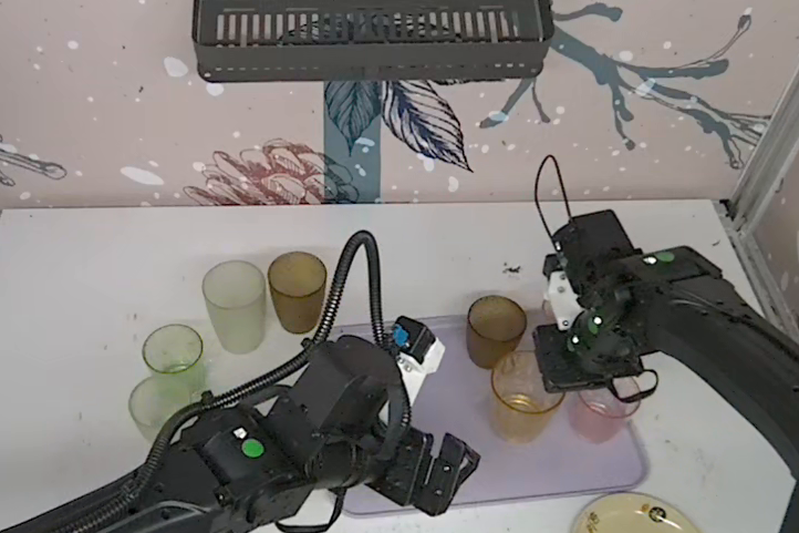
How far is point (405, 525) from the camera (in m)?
0.91
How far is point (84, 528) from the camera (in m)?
0.47
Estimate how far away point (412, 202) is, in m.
1.26
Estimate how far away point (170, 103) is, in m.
1.12
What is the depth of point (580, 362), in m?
0.80
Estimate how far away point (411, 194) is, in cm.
124.6
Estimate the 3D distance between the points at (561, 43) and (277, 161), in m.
0.43
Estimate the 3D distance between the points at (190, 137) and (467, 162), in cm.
41.5
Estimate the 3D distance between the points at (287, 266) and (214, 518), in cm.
58.3
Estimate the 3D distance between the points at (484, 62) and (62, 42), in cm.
54.9
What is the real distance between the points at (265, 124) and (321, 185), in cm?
14.1
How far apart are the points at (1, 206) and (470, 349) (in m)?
0.75
